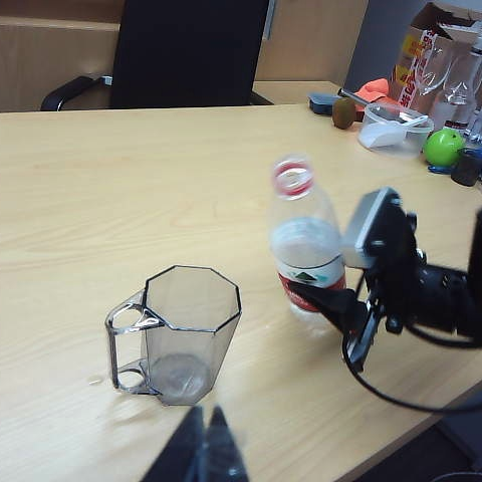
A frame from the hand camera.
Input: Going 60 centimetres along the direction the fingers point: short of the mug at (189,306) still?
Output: No.
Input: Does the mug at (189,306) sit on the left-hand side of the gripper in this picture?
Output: Yes.
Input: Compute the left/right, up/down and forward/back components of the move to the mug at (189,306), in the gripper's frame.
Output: 4.8 centimetres left; 16.7 centimetres down; 26.1 centimetres forward.
